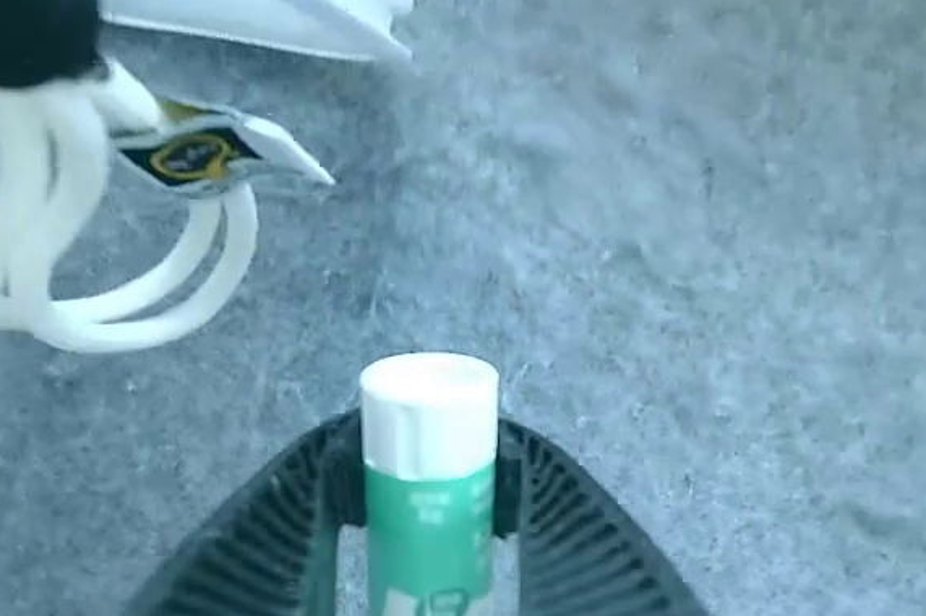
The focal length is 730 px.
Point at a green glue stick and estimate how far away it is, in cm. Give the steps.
Location: (428, 402)
Edge pixels: (367, 519), (492, 519)
Size in the image = 492 - 367 = 125 px
Actual size: about 2.0 cm
Depth = focal length * actual size / size in the image = 730 * 2.0 / 125 = 11.7 cm
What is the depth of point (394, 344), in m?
0.22
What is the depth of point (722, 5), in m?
0.26
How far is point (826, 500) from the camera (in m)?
0.22
